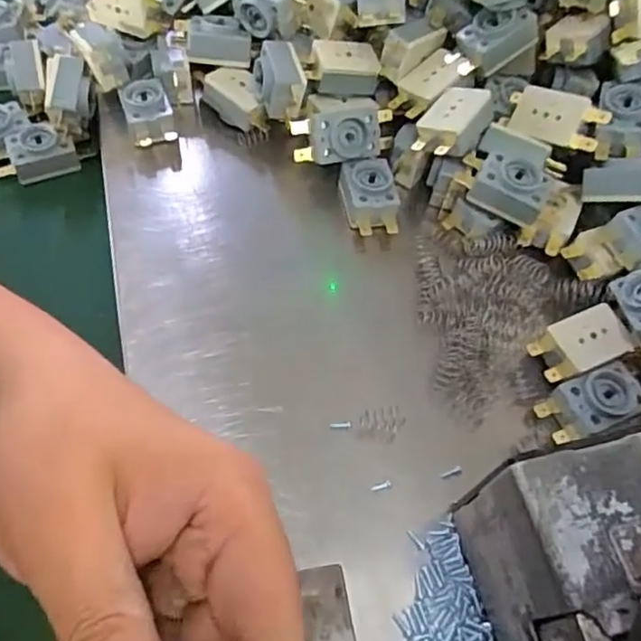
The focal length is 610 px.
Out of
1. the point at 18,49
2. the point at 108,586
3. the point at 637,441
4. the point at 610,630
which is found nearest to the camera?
the point at 108,586

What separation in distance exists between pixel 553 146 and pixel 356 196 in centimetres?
10.9

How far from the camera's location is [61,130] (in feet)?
1.200

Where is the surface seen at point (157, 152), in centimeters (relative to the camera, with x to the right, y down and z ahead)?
(-9.8, -10.1, 36.3)

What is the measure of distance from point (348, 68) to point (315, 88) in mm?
22

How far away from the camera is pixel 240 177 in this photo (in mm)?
357

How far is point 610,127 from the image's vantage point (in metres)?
0.320

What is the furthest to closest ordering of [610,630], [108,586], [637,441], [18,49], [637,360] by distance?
[18,49], [637,360], [637,441], [610,630], [108,586]

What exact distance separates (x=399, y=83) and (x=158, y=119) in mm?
141

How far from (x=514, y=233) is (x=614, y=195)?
0.052 meters

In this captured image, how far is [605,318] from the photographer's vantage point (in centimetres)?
29.8

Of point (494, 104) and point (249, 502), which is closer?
point (249, 502)

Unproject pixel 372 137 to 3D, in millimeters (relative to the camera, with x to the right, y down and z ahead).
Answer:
(29, -103, 344)

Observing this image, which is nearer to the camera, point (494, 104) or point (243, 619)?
point (243, 619)

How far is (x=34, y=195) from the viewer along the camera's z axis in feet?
1.221

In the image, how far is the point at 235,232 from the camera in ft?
1.104

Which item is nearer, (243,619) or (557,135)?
(243,619)

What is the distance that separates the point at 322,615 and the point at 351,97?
27.9cm

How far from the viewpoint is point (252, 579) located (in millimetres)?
149

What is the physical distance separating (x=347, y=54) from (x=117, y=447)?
27.6 cm

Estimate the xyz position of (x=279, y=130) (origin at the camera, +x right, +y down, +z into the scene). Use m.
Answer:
(-0.026, -0.120, 0.383)

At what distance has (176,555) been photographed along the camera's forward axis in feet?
0.523

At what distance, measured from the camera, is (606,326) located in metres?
0.296
